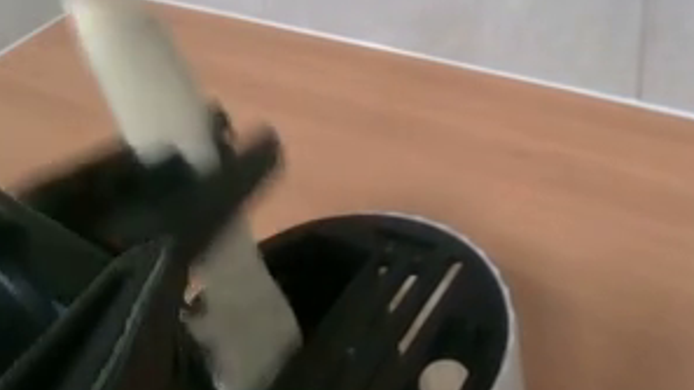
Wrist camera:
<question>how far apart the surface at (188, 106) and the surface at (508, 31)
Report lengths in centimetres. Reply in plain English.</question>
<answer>The Euclidean distance from the surface at (188, 106) to the surface at (508, 31) measures 59.0 centimetres.</answer>
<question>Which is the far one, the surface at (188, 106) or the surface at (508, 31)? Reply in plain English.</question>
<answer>Looking at the surface at (188, 106) and the surface at (508, 31), the one further back is the surface at (508, 31).</answer>
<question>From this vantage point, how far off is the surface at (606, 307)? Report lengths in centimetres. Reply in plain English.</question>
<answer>From the viewpoint of this photo, the surface at (606, 307) is 56.1 centimetres away.</answer>
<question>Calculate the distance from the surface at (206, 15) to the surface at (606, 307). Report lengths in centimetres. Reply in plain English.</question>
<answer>The distance from the surface at (206, 15) to the surface at (606, 307) is 71.0 centimetres.</answer>
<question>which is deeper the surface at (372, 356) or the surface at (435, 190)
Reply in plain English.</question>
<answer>Between the surface at (435, 190) and the surface at (372, 356), the one that lies farther from the camera is the surface at (435, 190).</answer>
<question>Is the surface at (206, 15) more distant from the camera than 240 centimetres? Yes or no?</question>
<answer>No.</answer>
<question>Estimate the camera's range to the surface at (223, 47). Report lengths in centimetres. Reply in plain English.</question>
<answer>The surface at (223, 47) sits 99.5 centimetres from the camera.</answer>
